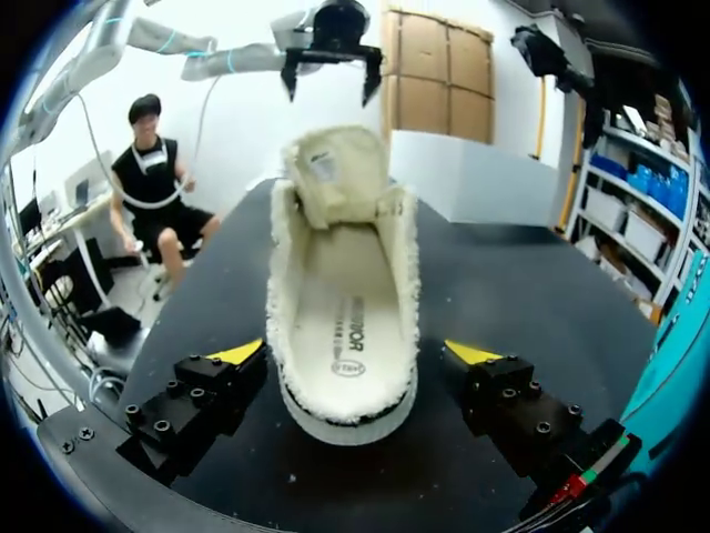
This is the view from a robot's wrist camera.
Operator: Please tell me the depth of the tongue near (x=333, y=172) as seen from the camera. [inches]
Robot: The depth is 7 inches.
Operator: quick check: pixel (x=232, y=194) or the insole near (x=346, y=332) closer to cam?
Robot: The insole near (x=346, y=332) is in front.
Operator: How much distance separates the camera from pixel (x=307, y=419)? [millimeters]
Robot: Somewhere near 91 millimeters.
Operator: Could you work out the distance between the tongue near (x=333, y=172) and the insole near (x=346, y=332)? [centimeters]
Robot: That's roughly 13 centimeters.
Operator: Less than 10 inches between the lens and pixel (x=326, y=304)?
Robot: Yes.
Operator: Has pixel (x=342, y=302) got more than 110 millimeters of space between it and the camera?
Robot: Yes.
